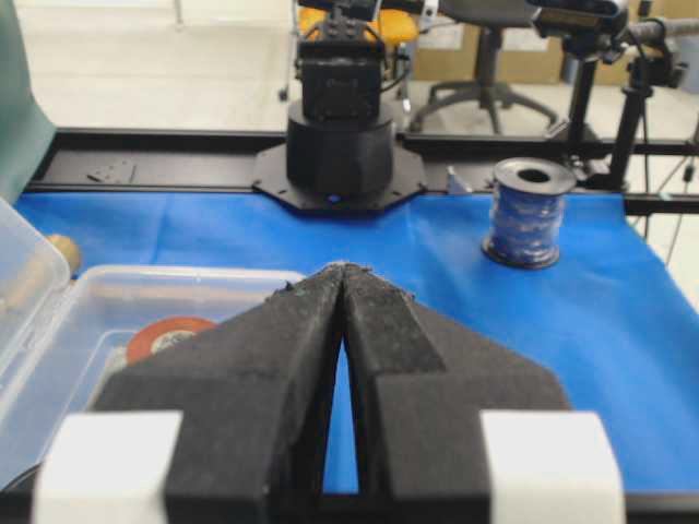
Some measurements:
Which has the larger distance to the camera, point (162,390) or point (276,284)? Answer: point (276,284)
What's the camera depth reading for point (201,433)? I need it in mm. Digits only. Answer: 83
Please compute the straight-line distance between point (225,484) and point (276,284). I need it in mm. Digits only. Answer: 468
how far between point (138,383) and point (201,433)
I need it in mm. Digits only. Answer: 14
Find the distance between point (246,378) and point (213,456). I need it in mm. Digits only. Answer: 16
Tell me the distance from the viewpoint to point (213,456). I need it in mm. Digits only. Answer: 78
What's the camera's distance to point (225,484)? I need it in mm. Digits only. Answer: 75
